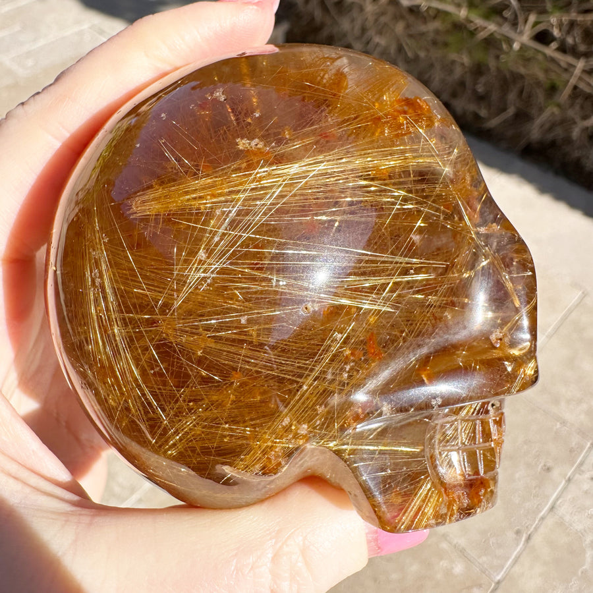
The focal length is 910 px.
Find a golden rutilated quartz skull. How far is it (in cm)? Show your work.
Location: (294, 288)
Edges: (97, 140), (499, 443)
Size in the image = sqrt((499 - 97)**2 + (443 - 140)**2) = 503 px
Real size ~ 9.1 cm
Distance = focal length * real size / size in the image = 910 * 9.1 / 503 = 16.5 cm
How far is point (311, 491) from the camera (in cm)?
19.0
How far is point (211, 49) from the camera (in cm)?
21.4
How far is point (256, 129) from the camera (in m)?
0.163
